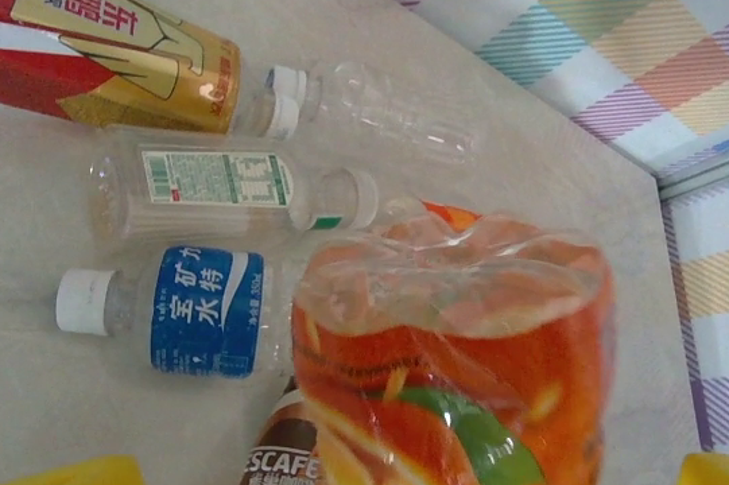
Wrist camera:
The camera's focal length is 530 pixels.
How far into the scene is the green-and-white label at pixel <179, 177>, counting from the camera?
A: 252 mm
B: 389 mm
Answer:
A
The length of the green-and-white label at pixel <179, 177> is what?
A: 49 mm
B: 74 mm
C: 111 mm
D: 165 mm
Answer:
B
